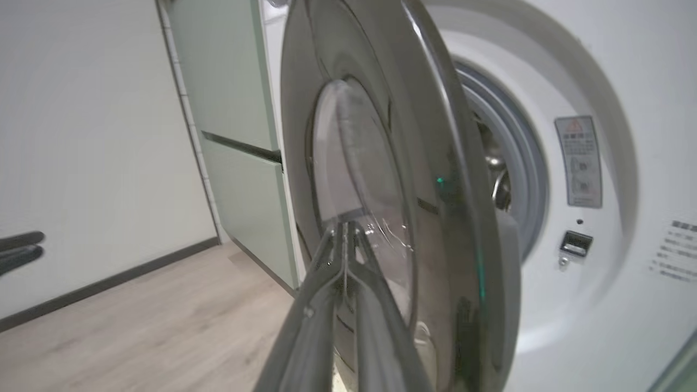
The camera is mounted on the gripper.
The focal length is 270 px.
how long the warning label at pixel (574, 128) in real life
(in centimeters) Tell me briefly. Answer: I'd put the warning label at pixel (574, 128) at 7.9 centimetres.
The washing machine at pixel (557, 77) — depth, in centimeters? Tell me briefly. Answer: The depth is 21.1 centimetres.
